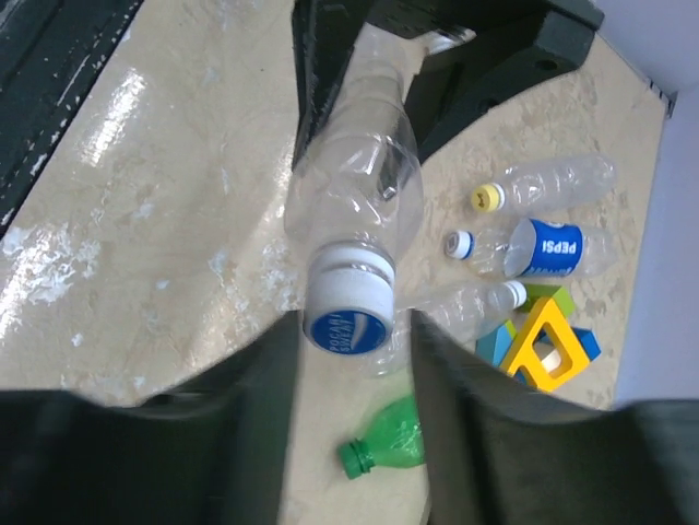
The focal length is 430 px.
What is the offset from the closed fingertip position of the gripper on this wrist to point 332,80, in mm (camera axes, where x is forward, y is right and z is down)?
(19, -9, -92)

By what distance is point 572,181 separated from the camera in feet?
1.630

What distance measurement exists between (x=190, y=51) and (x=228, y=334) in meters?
0.243

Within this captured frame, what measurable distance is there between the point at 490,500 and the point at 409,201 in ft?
0.396

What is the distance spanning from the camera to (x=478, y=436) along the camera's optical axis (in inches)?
2.72

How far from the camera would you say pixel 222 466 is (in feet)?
0.235

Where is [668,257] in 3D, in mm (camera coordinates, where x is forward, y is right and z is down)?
(642, 470, -17)

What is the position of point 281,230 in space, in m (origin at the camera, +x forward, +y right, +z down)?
(0.391, -0.070, -0.035)

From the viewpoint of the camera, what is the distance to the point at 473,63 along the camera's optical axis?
168mm

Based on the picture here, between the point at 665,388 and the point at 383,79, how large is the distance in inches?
24.08

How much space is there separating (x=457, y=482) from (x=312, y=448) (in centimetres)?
33.2

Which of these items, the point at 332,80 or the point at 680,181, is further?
the point at 680,181

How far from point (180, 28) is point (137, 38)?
37 mm

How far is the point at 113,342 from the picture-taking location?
323 mm

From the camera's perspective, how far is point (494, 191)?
0.454 meters

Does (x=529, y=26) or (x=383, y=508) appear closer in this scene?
(x=529, y=26)

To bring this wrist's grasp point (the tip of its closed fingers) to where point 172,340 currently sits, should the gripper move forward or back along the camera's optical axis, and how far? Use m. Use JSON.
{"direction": "forward", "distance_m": 0.193}

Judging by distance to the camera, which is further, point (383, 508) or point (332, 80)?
point (383, 508)

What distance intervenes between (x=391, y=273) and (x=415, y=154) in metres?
0.062

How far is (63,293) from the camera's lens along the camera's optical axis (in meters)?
0.311

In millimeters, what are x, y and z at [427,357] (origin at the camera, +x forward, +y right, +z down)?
(118, 19, 24)

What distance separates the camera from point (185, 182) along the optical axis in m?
0.355

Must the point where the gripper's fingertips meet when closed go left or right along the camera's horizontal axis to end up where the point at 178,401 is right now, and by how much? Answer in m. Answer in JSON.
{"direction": "left", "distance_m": 0.029}

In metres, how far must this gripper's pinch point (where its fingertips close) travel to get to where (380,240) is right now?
0.031

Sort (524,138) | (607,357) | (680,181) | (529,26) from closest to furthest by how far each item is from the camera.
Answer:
(529,26)
(524,138)
(607,357)
(680,181)

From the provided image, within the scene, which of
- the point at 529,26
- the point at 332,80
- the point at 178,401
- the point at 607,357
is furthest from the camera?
the point at 607,357

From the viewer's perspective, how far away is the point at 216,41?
14.79 inches
